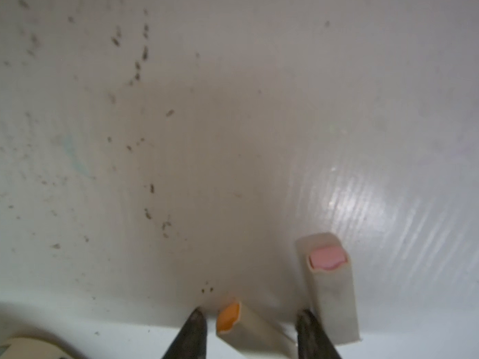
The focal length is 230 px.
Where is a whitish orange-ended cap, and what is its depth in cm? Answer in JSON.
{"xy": [255, 341], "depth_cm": 9.2}
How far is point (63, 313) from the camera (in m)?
0.097
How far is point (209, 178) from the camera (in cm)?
7.1
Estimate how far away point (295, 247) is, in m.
0.082
